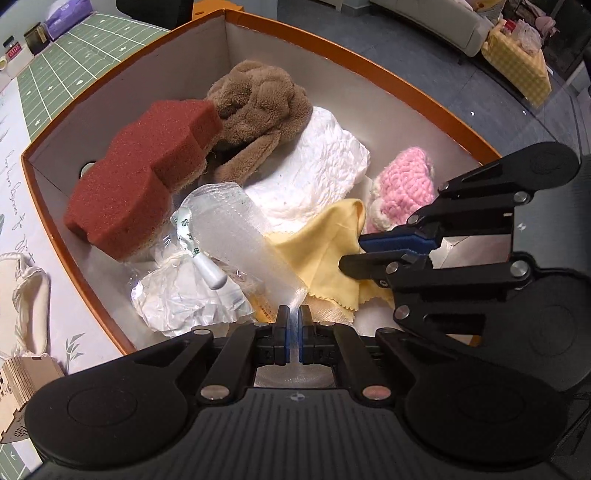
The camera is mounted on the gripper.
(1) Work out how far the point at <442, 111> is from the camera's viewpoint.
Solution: 0.144 m.
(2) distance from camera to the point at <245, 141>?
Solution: 0.194 m.
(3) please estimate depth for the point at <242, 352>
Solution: 0.080 m.
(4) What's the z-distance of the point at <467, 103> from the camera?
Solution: 1.392 m.
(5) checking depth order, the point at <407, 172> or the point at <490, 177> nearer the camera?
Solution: The point at <490, 177>.
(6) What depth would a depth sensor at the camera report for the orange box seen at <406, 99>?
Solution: 0.157 m.
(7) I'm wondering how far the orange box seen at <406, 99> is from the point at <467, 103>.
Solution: 1.836 m.
